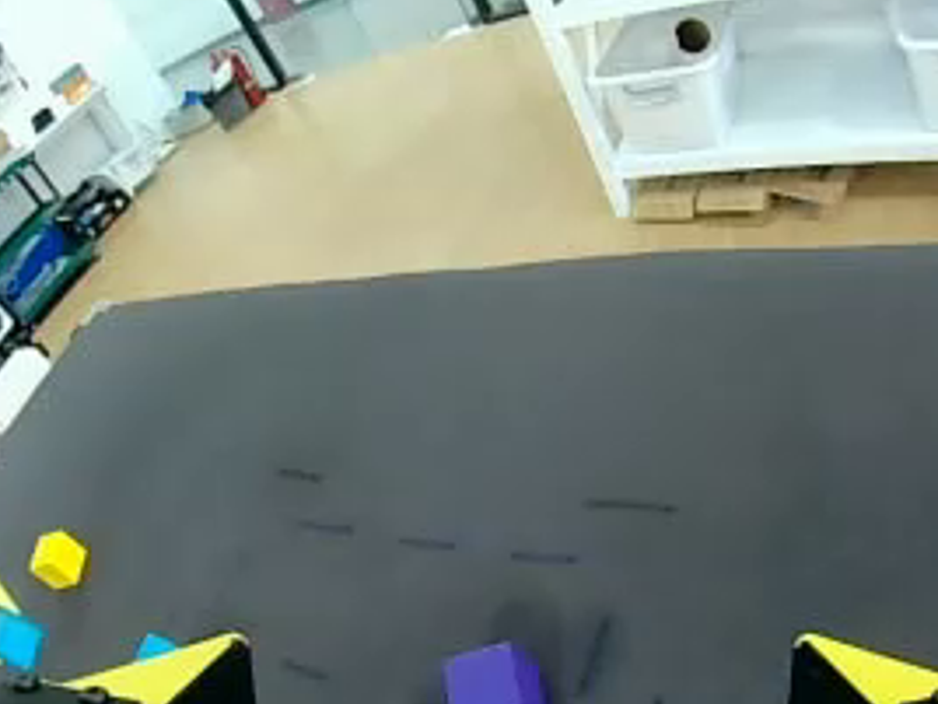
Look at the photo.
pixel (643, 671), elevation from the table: 0 mm
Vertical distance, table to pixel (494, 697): 29 mm
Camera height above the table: 275 mm
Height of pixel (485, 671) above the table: 30 mm
